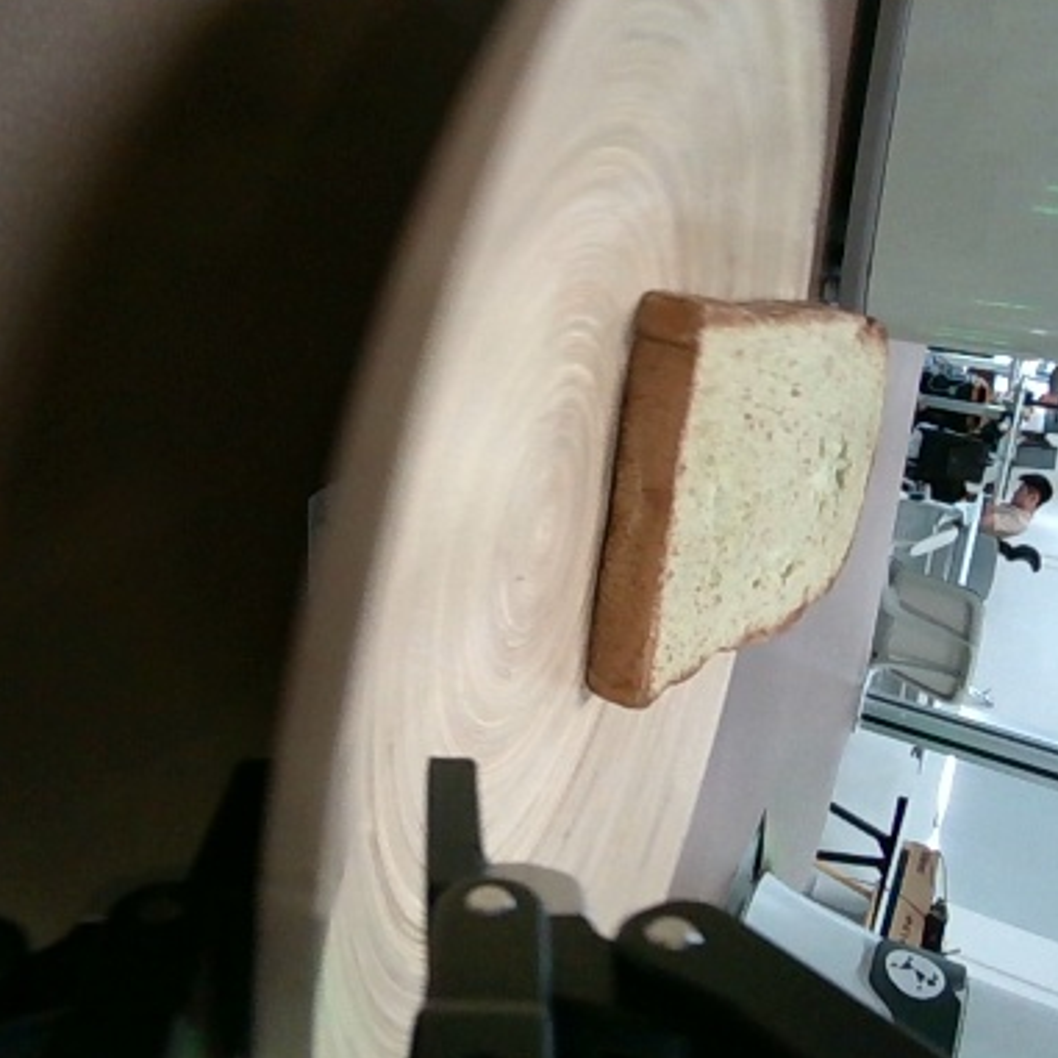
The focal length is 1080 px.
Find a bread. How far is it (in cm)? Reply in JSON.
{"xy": [740, 487], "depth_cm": 31.0}
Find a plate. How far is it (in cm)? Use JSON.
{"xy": [587, 292], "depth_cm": 24.2}
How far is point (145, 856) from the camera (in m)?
0.18
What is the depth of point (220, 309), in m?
0.17
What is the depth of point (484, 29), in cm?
22.2
